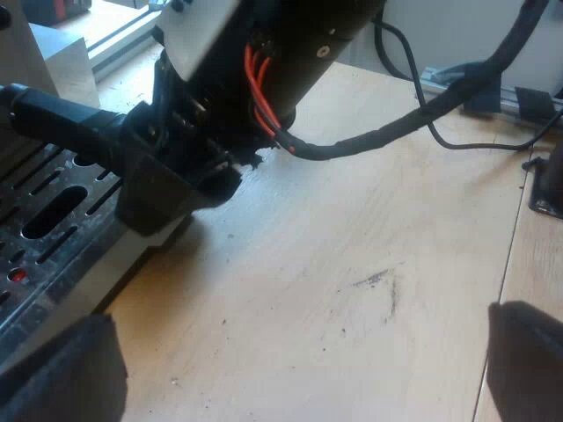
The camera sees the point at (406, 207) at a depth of 473mm.
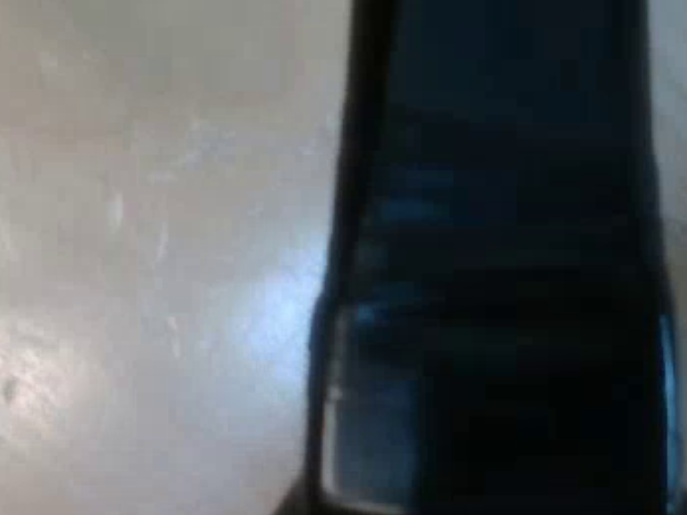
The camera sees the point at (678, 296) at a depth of 168mm.
